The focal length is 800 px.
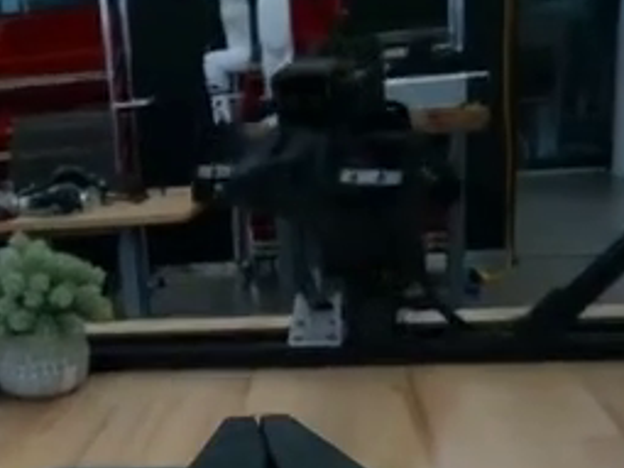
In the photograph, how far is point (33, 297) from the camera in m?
0.66

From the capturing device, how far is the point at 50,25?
344.1 centimetres

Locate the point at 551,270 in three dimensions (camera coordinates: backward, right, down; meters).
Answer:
(-3.925, 1.091, 0.184)

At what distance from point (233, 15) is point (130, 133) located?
0.90m

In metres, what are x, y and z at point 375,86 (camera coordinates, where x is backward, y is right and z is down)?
(-0.665, 0.047, -0.115)

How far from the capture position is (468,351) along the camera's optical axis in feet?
2.48

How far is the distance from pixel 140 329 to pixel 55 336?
183 mm

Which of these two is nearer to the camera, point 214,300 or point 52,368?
point 52,368

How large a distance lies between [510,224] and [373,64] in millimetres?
3476

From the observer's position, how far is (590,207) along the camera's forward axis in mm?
4633

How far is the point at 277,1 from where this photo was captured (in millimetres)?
2451

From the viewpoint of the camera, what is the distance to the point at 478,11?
409.8 centimetres

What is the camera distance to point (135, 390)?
0.71 meters

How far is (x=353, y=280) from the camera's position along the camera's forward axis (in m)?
0.76

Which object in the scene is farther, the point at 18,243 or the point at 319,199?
the point at 18,243

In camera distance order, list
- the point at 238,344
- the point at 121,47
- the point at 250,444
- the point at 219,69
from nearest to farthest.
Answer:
the point at 250,444
the point at 238,344
the point at 219,69
the point at 121,47

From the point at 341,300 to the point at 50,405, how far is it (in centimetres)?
32.4

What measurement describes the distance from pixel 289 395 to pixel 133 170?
8.562 ft

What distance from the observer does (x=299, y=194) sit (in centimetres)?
58.0

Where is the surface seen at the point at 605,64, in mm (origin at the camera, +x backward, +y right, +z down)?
(-4669, 1534, -885)

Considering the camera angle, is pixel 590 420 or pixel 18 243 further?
pixel 18 243

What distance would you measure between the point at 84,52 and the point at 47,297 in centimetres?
298.7

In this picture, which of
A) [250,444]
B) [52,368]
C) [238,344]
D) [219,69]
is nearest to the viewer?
[250,444]
